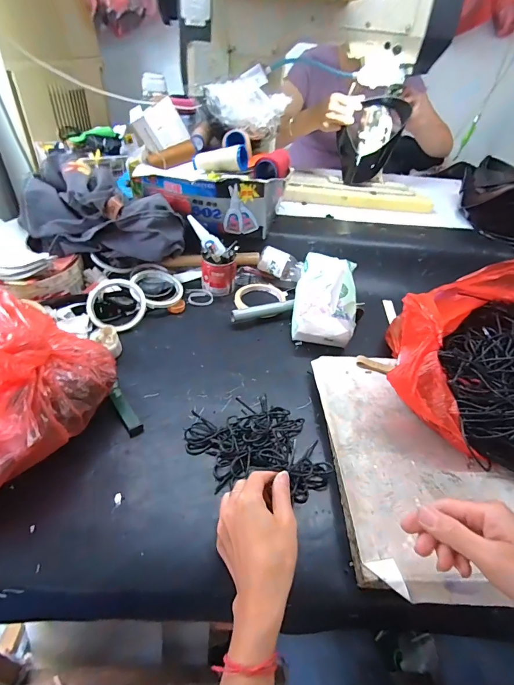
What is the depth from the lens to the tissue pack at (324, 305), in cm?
61.9
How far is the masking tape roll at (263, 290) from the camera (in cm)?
69.6
